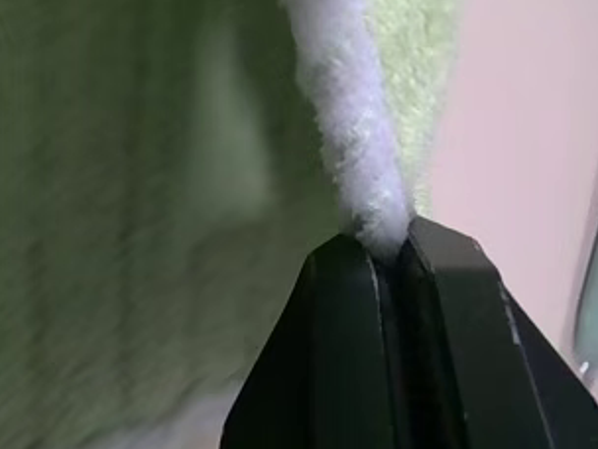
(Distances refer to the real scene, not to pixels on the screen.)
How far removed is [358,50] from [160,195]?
0.026 m

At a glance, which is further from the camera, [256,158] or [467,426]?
[256,158]

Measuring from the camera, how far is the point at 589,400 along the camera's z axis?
67mm

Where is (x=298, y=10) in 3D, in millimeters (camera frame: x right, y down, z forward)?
(0, -23, 82)

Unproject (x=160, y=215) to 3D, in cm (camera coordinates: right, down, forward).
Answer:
(-1.5, -0.1, 8.5)

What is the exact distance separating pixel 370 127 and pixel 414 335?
0.077ft

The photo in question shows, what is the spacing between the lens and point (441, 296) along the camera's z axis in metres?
0.071

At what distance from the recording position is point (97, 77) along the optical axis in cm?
7.4

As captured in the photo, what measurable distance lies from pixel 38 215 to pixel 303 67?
0.032m

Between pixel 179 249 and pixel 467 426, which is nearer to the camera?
pixel 467 426

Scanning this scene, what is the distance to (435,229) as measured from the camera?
3.25 inches

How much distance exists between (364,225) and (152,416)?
0.035 meters

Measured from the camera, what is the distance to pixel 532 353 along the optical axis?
2.71 inches

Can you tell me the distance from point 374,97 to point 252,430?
0.038 m

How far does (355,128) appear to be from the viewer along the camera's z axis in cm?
8.3

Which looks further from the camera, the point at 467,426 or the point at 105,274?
the point at 105,274

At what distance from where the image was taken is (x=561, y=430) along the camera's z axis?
0.063 meters

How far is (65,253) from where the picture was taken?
7.8 cm

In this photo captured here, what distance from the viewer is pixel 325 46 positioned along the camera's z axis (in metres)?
0.082

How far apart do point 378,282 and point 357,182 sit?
0.039 feet

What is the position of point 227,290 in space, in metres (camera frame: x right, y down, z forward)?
(-0.009, 0.008, 0.096)
